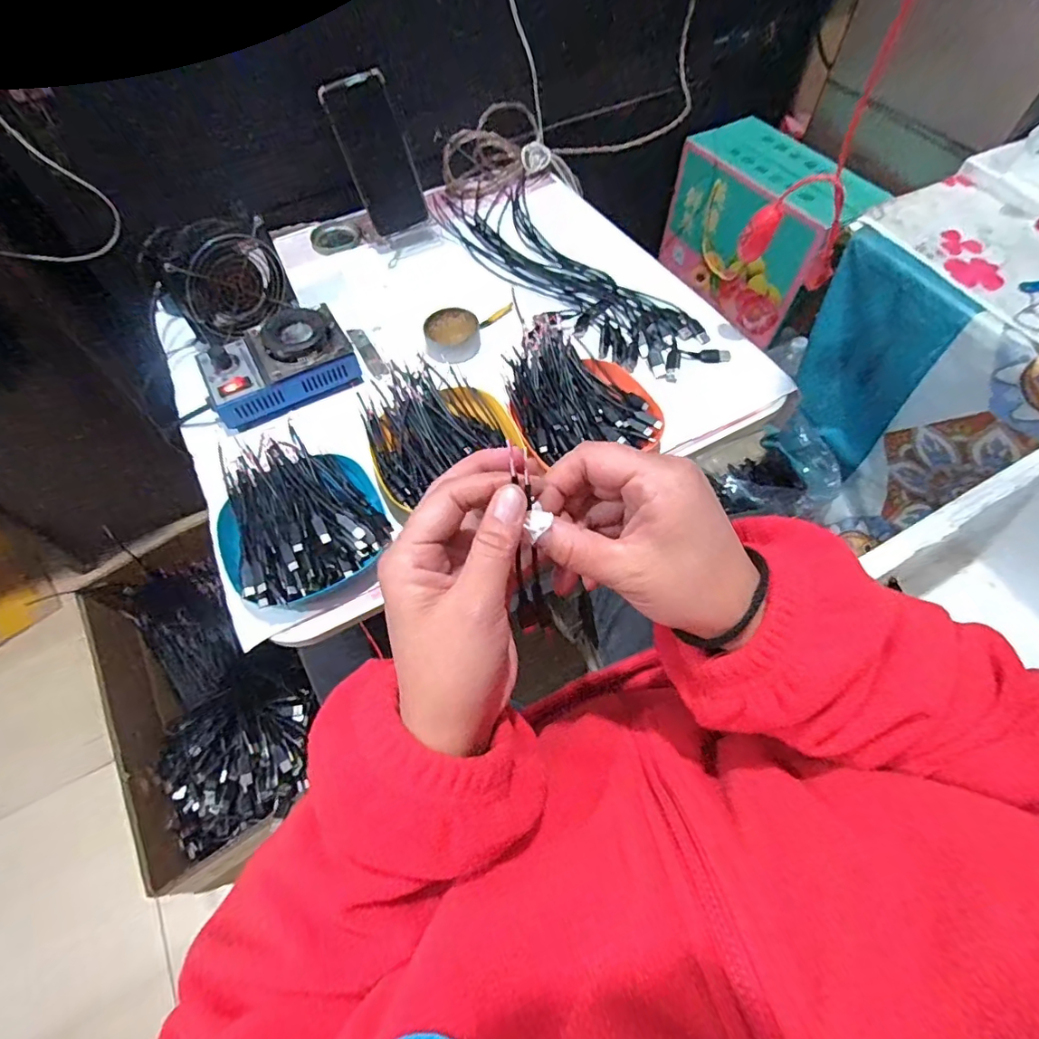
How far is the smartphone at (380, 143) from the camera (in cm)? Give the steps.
Opposite edges: (346, 76), (406, 232)
Physical size parallel to the image plane ≈ 21.1 cm
Apparent size = √((406 - 346)² + (232 - 76)²) = 167 px
Focal length ≈ 530 px
Depth = focal length · physical size / apparent size = 530 · 21.1 / 167 = 67.0 cm
